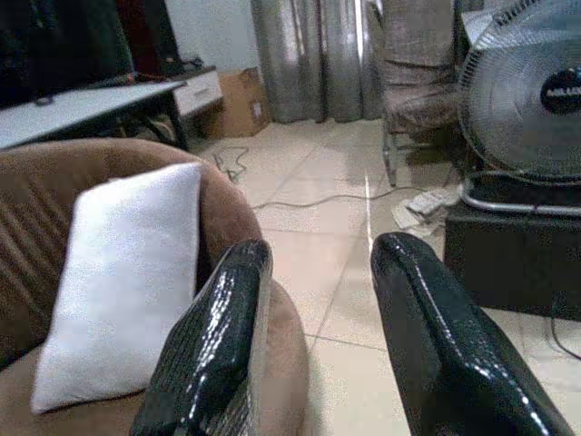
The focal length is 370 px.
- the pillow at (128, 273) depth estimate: 589 millimetres
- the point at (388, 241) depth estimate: 92 millimetres
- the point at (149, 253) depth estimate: 606 millimetres
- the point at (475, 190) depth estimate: 1018 millimetres
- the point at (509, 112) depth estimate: 881 millimetres
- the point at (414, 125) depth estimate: 1593 millimetres
